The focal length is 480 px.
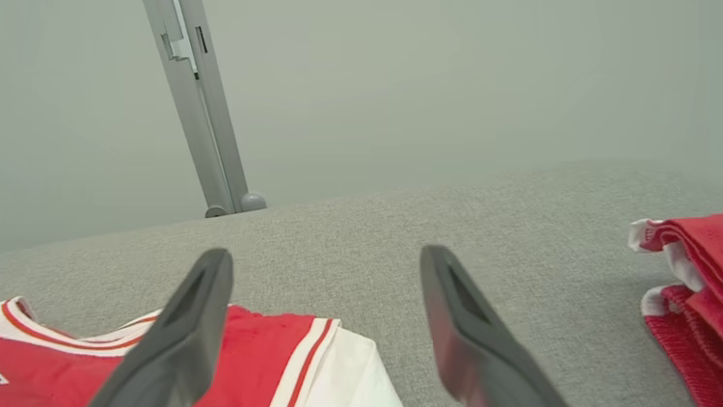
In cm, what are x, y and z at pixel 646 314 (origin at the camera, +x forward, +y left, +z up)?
(26.5, -15.0, -5.9)

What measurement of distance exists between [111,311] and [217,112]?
0.432m

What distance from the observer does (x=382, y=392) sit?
21.8cm

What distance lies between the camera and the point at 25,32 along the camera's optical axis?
0.589 meters

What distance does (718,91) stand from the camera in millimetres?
762

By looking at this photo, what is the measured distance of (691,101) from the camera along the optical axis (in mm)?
766

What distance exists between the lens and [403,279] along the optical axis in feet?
1.041

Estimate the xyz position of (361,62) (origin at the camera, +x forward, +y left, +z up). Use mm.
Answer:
(681, 1, 197)

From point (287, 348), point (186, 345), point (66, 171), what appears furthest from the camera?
point (66, 171)

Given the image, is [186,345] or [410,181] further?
[410,181]

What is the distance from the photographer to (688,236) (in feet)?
0.761

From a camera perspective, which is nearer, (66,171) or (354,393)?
(354,393)

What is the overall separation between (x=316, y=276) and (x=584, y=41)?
0.578 metres

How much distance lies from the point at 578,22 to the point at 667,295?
0.546 metres

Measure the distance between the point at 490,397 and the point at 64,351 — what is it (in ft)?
0.757

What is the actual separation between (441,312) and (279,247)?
291mm

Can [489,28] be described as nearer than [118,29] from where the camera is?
No

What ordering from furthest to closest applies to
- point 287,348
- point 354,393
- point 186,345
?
1. point 287,348
2. point 354,393
3. point 186,345

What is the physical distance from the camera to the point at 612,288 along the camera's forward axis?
297 millimetres

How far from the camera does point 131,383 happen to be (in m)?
0.068

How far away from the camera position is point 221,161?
28.25 inches

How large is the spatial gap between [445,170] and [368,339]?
545mm

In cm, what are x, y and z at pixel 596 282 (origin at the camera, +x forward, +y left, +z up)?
(30.3, -14.1, -4.8)
